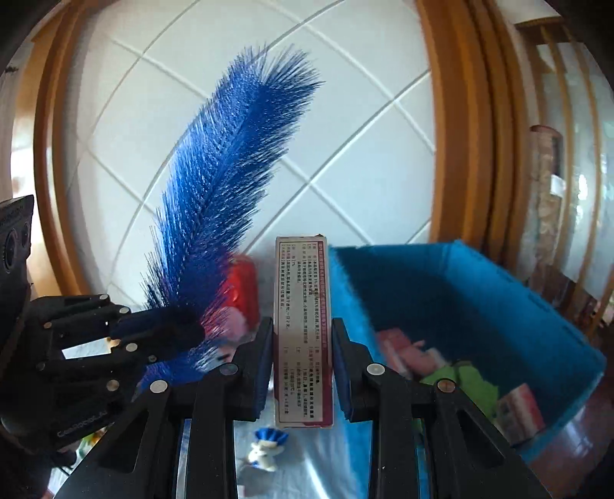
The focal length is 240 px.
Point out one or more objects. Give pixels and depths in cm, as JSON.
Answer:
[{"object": "open blue storage bin", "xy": [480, 276], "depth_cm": 47.4}, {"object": "small blue-haired figurine", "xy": [265, 449], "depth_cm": 34.2}, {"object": "slim medicine box", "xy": [302, 330], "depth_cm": 10.8}]

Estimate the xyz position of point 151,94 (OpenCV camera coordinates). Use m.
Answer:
(-0.520, -0.575, 0.531)

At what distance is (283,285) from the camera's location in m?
0.12

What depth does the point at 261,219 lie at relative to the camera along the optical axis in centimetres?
76.2

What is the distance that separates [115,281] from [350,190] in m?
1.03

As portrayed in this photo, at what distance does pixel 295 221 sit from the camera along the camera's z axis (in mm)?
775

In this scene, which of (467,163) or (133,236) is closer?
(467,163)

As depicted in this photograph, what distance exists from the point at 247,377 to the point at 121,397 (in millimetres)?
65

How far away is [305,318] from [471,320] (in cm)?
59.8

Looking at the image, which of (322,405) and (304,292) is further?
(304,292)

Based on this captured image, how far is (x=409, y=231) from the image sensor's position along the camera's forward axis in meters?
0.82

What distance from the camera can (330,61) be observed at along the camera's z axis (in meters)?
0.56

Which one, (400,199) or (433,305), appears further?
(400,199)

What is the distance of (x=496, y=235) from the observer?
689mm

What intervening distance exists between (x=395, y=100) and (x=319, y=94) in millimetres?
260

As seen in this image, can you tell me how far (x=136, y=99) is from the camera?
0.53 meters

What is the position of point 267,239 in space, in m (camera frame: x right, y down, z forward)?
(-0.119, -0.077, 0.792)

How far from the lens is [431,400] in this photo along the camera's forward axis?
0.06 metres
